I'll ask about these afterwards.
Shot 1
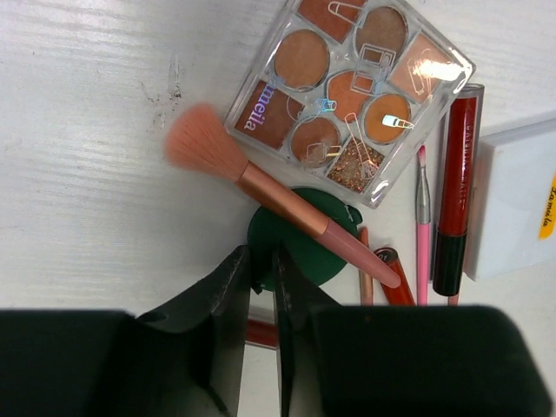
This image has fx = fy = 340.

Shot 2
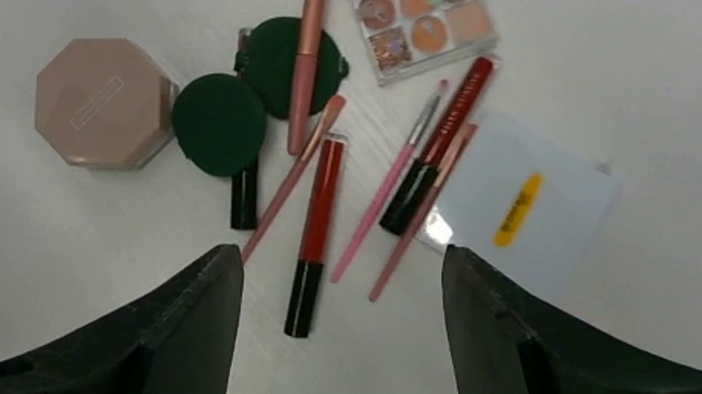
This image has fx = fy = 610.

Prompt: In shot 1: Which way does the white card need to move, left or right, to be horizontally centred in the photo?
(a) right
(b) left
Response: b

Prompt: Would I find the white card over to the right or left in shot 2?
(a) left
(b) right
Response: b

